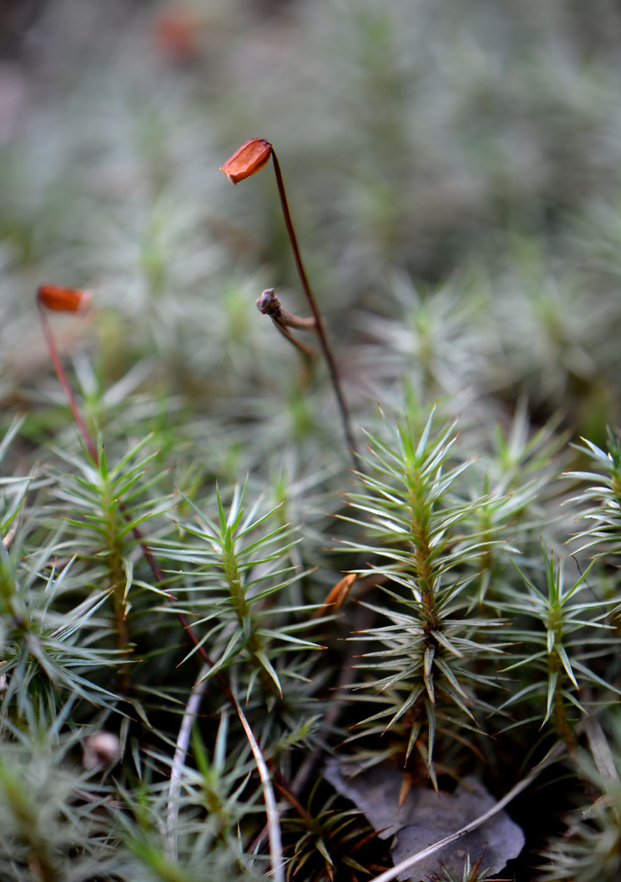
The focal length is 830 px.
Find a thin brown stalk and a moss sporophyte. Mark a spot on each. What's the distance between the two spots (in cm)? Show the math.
Thin brown stalk: pixel (317, 317), depth ≈ 7.4 cm
Moss sporophyte: pixel (241, 172), depth ≈ 6.3 cm
Gap across the image ≈ 1.1 cm
Depth gap = 7.4 − 6.3 = 1.1 cm
Straight-line distance = √(gap across the image² + depth gap²) = √(1.1² + 1.1²) = 1.6 cm
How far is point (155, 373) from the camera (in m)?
0.094
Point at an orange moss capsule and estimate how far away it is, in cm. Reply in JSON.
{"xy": [63, 298], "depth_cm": 8.0}
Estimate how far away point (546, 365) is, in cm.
9.1
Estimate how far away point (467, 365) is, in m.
0.086
